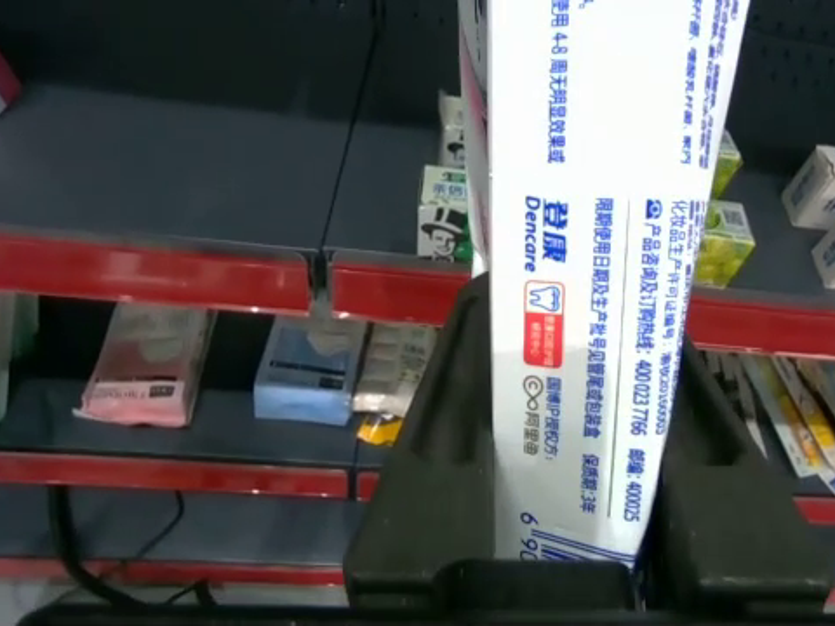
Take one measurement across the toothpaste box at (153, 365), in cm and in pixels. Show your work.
Real size: about 12.2 cm
Endpoints: (101, 354), (198, 375)
Size in pixels = sqrt((198 - 101)^2 + (375 - 354)^2) = 99 px
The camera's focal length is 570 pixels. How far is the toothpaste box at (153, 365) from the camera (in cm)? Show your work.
Distance = focal length * real size / size in pixels = 570 * 12.2 / 99 = 70.2 cm
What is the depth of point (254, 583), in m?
1.05
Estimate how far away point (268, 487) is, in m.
0.73
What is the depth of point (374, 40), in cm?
53.4
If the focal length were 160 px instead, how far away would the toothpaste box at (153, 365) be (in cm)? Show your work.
Distance = focal length * real size / size in pixels = 160 * 12.2 / 99 = 19.7 cm
